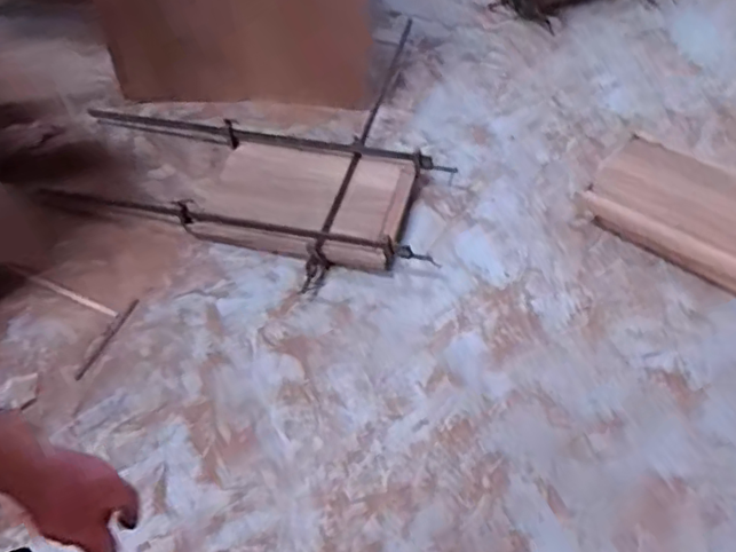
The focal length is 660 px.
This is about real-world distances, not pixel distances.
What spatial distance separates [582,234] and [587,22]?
0.835m

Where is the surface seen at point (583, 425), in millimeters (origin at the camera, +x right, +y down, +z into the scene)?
(443, 308, 1329)

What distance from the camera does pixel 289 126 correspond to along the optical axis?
1.863 m

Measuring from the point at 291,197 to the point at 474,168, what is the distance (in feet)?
1.627

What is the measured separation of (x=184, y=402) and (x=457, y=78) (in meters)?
1.233

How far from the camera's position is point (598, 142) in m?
1.752

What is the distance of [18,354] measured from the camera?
1.482m

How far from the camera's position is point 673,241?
1.517 m

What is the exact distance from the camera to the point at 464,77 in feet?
6.528

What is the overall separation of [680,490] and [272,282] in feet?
3.222

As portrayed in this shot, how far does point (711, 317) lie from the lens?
1.434 metres

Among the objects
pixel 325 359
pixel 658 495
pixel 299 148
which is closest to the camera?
pixel 658 495

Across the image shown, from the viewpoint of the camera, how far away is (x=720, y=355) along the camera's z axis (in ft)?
4.631

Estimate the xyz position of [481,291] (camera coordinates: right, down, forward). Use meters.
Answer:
(0.268, 0.036, 1.543)

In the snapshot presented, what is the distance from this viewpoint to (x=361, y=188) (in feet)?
5.460

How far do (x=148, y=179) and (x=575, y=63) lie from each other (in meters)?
1.281

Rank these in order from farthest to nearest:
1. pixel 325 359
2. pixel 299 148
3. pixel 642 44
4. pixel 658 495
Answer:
pixel 642 44, pixel 299 148, pixel 325 359, pixel 658 495

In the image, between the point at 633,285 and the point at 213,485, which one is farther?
the point at 633,285

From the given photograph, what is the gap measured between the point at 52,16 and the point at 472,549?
183.5cm

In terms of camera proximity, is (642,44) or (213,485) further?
(642,44)

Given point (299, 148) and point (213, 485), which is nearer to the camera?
point (213, 485)

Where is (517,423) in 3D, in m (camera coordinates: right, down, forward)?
(0.308, 0.302, 1.334)

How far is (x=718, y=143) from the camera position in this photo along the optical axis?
70.79 inches
